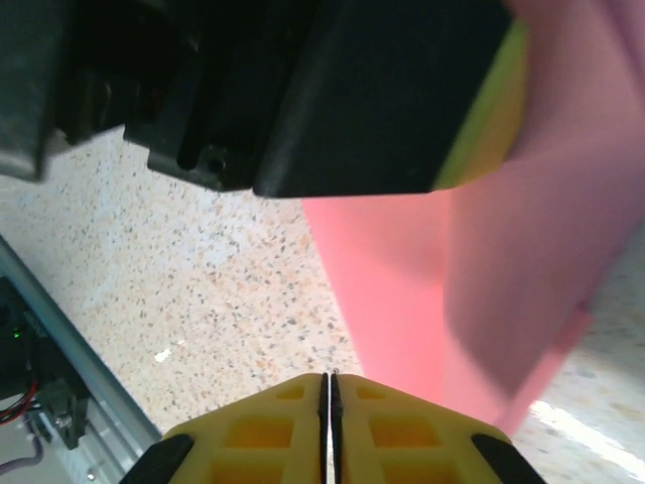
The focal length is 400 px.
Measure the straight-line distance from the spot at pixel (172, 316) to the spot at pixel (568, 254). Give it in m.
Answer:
0.200 m.
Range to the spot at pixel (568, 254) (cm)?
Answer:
10.5 cm.
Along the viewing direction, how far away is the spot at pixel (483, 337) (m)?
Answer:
0.122 m.
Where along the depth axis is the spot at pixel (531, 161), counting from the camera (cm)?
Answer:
10.7 cm.
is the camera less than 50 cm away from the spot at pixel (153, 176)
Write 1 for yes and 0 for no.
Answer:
1
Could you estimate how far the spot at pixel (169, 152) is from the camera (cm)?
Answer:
7.0 cm.
